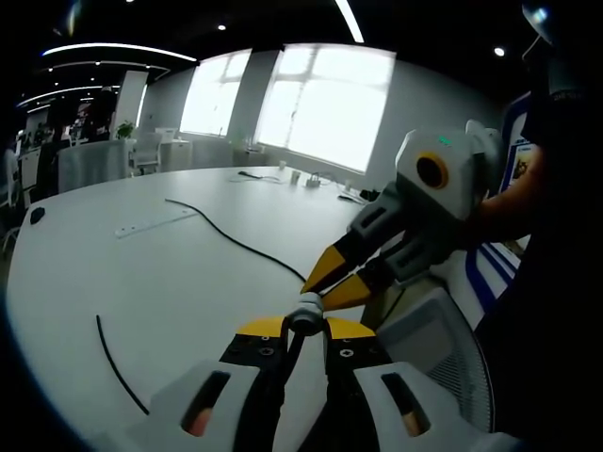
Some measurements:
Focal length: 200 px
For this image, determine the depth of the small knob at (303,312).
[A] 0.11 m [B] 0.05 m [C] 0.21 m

[A]

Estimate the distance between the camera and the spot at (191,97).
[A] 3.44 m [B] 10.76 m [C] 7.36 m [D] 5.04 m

[A]

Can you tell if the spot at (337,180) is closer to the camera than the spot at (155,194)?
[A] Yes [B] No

[B]

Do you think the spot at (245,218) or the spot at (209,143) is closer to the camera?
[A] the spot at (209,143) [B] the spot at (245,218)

[B]

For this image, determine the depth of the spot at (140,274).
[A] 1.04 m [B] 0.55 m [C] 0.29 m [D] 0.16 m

[C]

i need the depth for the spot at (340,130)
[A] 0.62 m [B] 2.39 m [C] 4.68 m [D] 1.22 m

[B]

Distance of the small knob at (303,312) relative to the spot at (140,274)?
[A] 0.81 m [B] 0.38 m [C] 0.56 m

[B]

